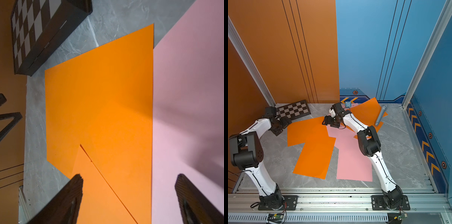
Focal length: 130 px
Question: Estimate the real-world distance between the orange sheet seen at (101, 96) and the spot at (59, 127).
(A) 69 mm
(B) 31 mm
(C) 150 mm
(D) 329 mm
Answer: (C) 150 mm

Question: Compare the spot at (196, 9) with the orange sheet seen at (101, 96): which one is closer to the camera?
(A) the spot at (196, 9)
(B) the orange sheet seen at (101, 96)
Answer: (A) the spot at (196, 9)

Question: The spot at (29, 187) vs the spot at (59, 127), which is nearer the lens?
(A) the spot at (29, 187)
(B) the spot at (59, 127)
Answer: (B) the spot at (59, 127)

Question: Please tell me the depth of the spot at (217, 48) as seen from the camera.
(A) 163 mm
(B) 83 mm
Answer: (B) 83 mm

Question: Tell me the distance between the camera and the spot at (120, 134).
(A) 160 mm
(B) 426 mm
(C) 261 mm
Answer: (A) 160 mm

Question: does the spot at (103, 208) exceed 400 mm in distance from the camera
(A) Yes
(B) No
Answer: (B) No

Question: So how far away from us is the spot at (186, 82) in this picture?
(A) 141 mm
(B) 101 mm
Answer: (B) 101 mm

